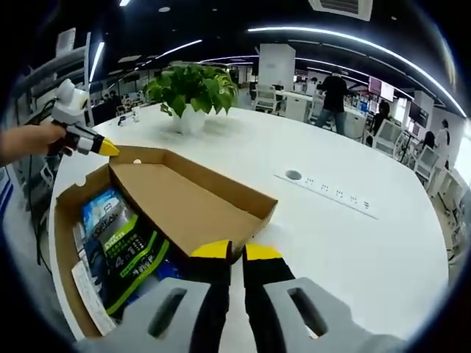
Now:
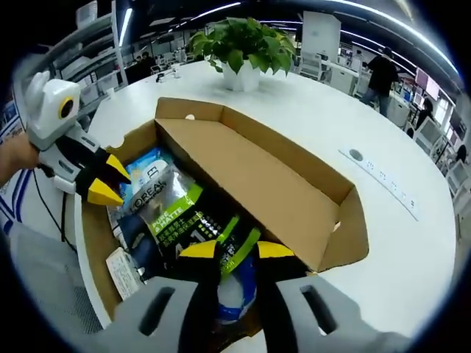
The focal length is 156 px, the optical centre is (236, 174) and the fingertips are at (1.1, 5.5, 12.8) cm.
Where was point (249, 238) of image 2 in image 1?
[161, 250]
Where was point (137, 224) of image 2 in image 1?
[95, 246]
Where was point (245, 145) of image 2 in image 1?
[179, 182]
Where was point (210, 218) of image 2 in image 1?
[141, 238]
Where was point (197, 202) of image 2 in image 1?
[134, 227]
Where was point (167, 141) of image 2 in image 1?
[118, 183]
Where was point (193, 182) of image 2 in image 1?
[134, 213]
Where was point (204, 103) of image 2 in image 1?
[149, 148]
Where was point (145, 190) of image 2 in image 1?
[102, 221]
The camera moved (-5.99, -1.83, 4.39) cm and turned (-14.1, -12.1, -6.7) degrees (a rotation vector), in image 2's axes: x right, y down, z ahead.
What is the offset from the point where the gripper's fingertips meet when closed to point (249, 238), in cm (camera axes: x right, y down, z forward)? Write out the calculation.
Same point in image 1: (161, 250)
Lens distortion: too large to triangulate
Depth ≈ 11.4 cm
Right of the camera ≈ 1.1 cm
Down from the camera ≈ 5.0 cm
From the fingertips = (right, down, depth) - fingertips = (1.1, 5.0, 11.4) - (1.1, 5.5, 12.8) = (0.0, -0.5, -1.4) cm
Is that point where the fingertips would close? yes
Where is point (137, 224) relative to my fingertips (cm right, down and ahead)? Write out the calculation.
Same point in image 1: (95, 246)
Lens distortion: too large to triangulate
Depth ≈ 14.6 cm
Right of the camera ≈ -11.4 cm
Down from the camera ≈ 5.9 cm
From the fingertips = (right, down, depth) - fingertips = (-11.4, 5.9, 14.6) - (1.1, 5.5, 12.8) = (-12.5, 0.4, 1.8) cm
Is that point where the fingertips would close? no
